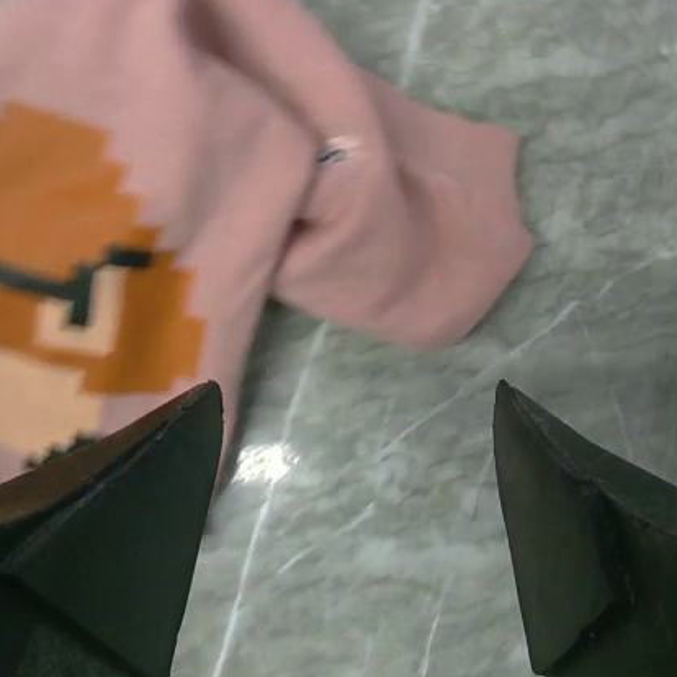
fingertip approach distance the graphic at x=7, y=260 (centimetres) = 4.2
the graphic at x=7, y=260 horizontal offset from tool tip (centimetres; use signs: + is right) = -9.6
